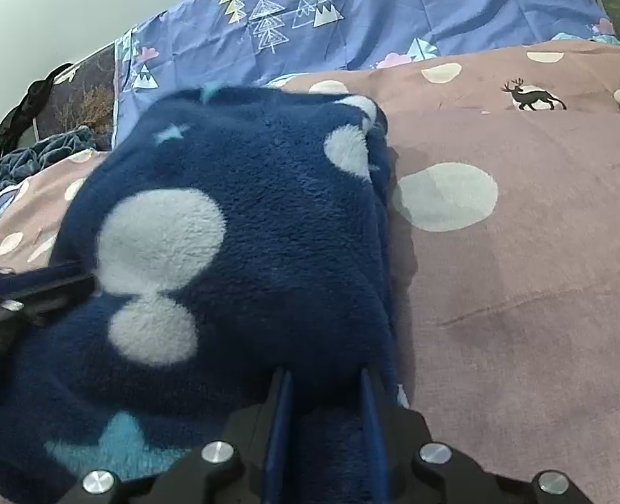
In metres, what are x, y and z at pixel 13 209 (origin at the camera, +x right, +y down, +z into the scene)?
(-0.691, -0.113, 0.720)

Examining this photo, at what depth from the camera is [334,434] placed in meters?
0.109

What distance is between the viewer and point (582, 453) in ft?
0.313

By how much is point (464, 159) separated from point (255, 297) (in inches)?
8.00

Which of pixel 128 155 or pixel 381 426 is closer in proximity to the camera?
pixel 381 426

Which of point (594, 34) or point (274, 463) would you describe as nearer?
point (274, 463)

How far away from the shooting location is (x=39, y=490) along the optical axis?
0.087m

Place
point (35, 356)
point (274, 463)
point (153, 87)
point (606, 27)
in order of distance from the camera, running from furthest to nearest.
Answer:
point (153, 87)
point (606, 27)
point (35, 356)
point (274, 463)

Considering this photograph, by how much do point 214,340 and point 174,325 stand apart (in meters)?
0.015

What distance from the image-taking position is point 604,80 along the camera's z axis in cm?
44.3

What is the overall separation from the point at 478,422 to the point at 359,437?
0.047m

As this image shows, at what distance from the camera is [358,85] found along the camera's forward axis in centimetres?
63.3

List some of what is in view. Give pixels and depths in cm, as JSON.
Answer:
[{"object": "garment", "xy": [228, 259], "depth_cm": 13.2}]

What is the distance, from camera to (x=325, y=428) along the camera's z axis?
11.1 cm

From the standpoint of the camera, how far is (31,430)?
0.316 ft

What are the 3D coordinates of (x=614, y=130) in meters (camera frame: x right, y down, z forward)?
(0.239, -0.103, 0.232)

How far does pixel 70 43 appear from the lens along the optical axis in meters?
1.201

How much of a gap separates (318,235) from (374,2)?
40.20 inches
